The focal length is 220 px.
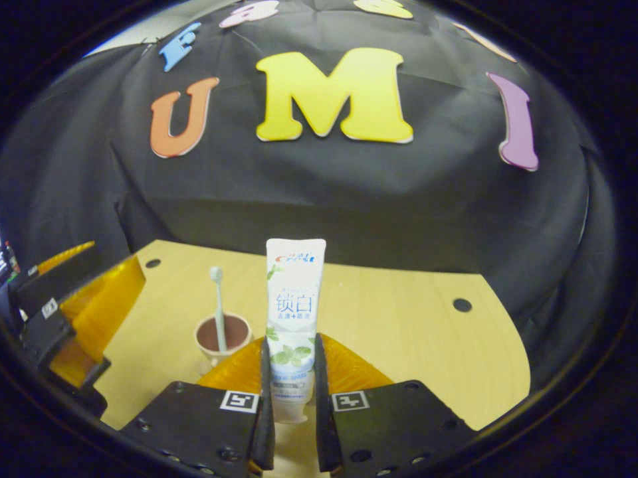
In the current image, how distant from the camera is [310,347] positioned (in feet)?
0.384

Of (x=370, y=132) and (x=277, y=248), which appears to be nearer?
(x=277, y=248)

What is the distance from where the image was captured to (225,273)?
46.7 cm

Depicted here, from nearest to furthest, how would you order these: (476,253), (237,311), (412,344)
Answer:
(412,344) < (237,311) < (476,253)

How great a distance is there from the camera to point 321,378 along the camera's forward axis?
8.4 cm

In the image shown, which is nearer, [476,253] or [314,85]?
[314,85]

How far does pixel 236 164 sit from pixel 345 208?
329mm

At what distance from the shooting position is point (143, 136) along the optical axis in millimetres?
456

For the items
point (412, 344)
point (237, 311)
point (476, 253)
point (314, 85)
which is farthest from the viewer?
point (476, 253)

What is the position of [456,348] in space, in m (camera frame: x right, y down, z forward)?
(0.246, 0.209, 0.260)

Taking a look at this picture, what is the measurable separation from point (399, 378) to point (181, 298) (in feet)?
1.448

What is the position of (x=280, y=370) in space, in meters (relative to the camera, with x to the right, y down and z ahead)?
(-0.022, 0.093, 0.107)

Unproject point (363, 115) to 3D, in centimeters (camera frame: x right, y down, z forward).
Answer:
(11.8, -34.6, 43.2)

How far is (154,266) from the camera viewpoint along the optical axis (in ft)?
1.494

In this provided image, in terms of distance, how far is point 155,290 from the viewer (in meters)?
0.368

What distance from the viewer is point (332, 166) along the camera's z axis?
1.651 ft

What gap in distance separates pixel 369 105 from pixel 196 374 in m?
0.708

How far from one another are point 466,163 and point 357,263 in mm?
463

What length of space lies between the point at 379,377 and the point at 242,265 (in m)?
0.478

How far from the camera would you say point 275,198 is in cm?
55.6

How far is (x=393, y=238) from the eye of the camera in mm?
567

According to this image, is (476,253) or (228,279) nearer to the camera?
(228,279)

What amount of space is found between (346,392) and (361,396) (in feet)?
0.039
